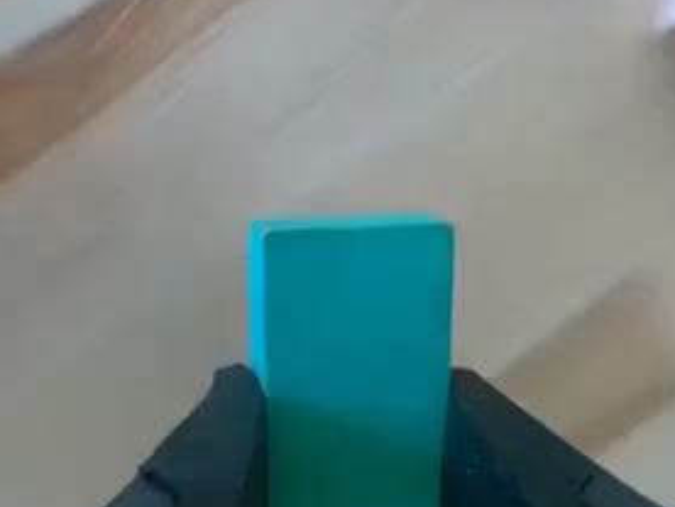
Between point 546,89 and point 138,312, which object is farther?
point 546,89

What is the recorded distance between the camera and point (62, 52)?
0.406ft

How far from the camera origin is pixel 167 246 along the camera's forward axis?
132mm

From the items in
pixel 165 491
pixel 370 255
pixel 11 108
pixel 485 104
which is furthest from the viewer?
pixel 485 104

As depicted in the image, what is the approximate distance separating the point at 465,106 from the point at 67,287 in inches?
3.13

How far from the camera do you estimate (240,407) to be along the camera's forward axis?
91mm

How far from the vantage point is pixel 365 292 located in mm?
94

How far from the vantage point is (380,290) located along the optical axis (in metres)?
0.09

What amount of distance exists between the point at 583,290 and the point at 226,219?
76mm

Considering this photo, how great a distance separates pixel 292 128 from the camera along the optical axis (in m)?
0.14

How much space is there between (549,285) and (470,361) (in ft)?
0.07

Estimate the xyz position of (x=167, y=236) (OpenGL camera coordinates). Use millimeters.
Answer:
(-29, 3, -132)

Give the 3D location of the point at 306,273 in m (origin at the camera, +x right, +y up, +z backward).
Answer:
(-0.004, -0.002, -0.093)

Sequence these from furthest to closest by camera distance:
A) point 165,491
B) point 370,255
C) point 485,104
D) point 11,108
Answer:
1. point 485,104
2. point 11,108
3. point 370,255
4. point 165,491

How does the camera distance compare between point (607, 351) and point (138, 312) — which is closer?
point (138, 312)

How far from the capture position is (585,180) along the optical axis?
0.16 meters

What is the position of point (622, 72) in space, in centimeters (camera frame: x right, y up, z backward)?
(5.7, 3.6, -16.4)

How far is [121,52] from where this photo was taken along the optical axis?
127mm

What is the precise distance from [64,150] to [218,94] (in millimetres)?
27

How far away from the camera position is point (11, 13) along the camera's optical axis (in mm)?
120

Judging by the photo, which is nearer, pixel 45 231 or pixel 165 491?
pixel 165 491

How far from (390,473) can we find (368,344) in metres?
0.02

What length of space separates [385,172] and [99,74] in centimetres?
5.3
